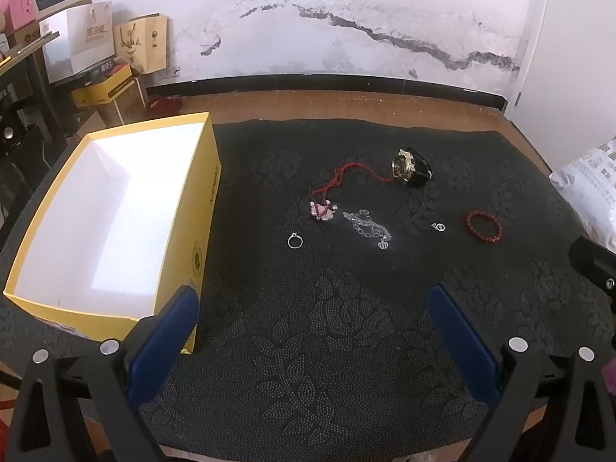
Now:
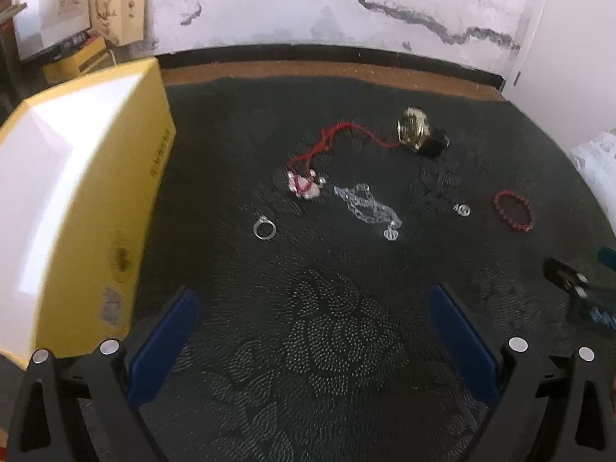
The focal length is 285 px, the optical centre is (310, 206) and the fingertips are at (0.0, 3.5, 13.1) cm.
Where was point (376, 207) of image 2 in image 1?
[373, 226]
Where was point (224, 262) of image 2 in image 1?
[267, 264]
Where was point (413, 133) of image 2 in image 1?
[403, 170]
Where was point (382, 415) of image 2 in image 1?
[376, 366]
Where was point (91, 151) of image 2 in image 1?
[174, 185]
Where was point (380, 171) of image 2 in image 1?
[377, 199]
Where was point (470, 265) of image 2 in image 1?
[442, 267]
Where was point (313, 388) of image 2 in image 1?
[328, 346]
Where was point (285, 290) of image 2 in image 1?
[310, 282]
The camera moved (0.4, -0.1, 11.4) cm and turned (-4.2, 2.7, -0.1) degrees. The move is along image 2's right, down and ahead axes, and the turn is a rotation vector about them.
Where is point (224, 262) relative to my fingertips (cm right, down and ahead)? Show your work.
Same point in image 1: (267, 264)
Lens distortion: too large to triangulate
Estimated depth ~ 22.9 cm
Right of the camera ~ -7.3 cm
Down from the camera ~ 4.7 cm
Offset = (right, down, depth) - fingertips = (-7.3, 4.7, 22.9) - (0.0, 3.5, 13.1) = (-7.3, 1.2, 9.8) cm
If I closed now, would that point be between the fingertips? no
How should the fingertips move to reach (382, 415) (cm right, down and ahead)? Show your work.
Same point in image 1: (376, 366)
Lens distortion: too large to triangulate
Estimated depth ~ 15.8 cm
Right of the camera ~ 5.2 cm
Down from the camera ~ 14.9 cm
Offset = (right, down, depth) - fingertips = (5.2, 14.9, 15.8) - (0.0, 3.5, 13.1) = (5.2, 11.4, 2.7) cm
If I closed now, would that point be between the fingertips? no
